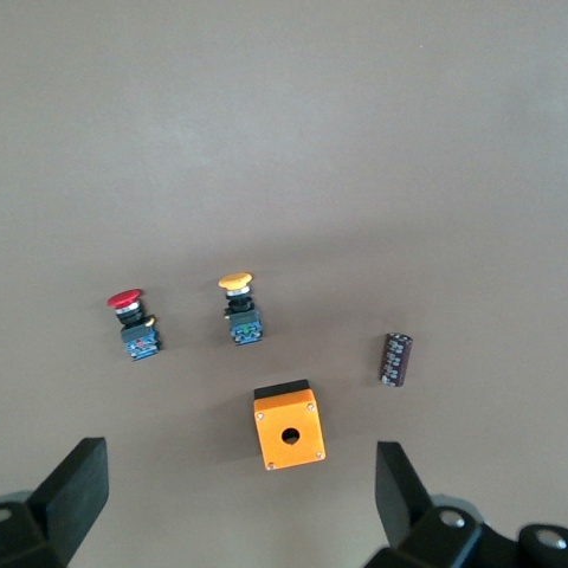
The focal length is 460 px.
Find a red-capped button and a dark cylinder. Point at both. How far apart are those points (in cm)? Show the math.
Red-capped button: pixel (131, 321), depth: about 52.6 cm
Dark cylinder: pixel (395, 359), depth: about 56.1 cm
Gap across the image: about 31.6 cm
Depth gap = 56.1 - 52.6 = 3.5 cm
Distance = sqrt(gap across the image^2 + depth gap^2) = sqrt(31.6^2 + 3.5^2) = 31.8 cm
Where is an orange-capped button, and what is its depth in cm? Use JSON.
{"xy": [240, 307], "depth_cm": 53.3}
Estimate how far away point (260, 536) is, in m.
0.630
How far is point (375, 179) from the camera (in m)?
0.537
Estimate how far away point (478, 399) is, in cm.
60.9
